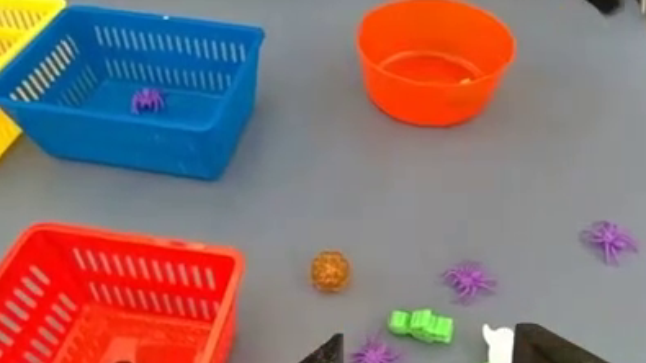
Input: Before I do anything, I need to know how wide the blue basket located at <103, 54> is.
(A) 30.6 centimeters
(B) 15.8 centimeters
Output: (B)
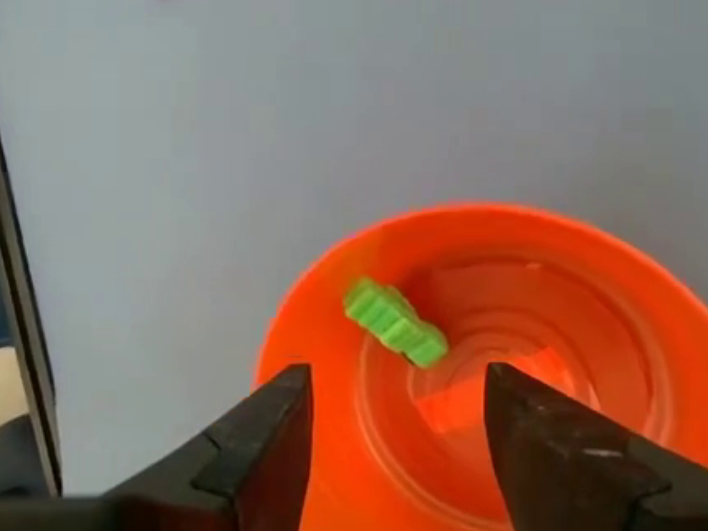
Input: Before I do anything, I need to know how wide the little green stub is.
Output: 1.2 centimeters
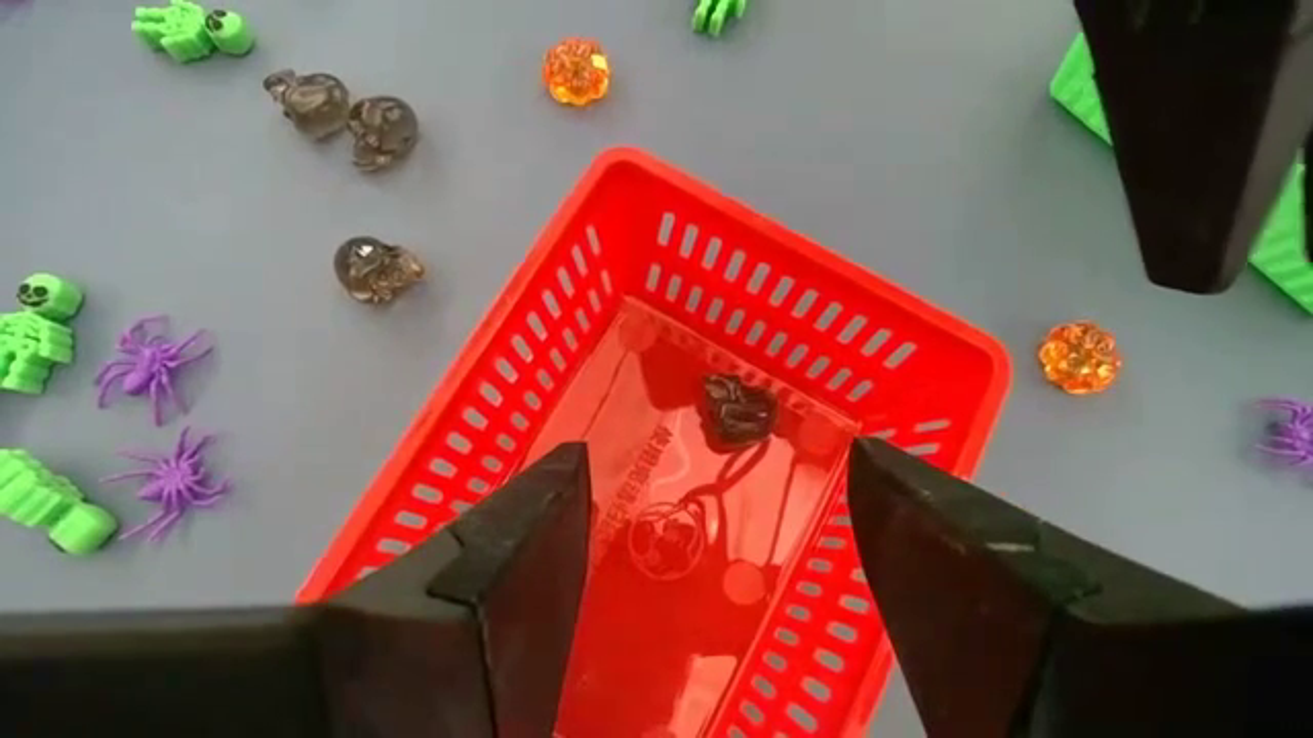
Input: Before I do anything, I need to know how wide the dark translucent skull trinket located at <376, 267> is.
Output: 2.0 centimeters
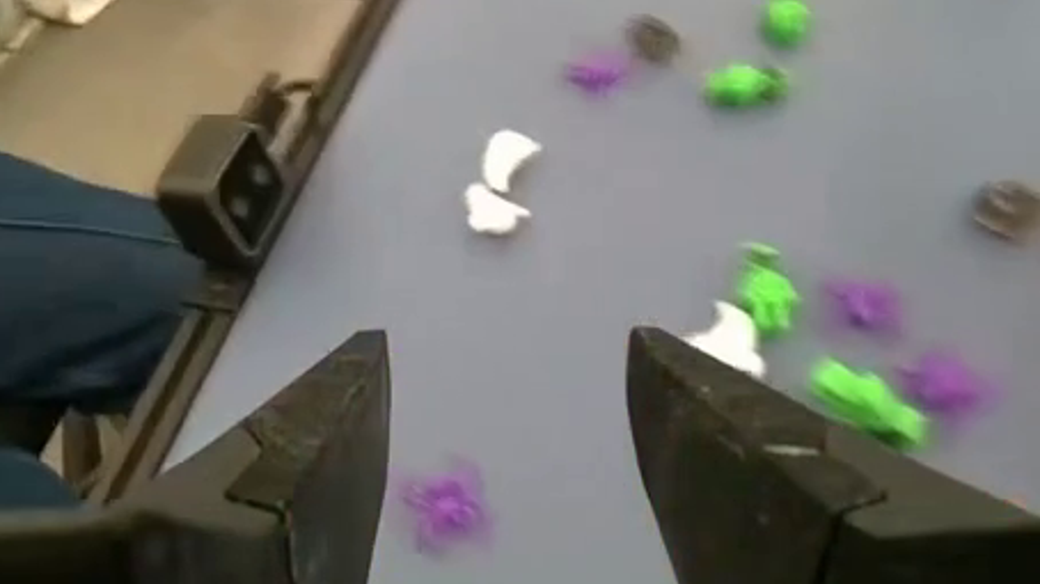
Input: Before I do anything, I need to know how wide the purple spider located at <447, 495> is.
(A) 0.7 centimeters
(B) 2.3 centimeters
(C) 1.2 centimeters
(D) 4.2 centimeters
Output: (B)
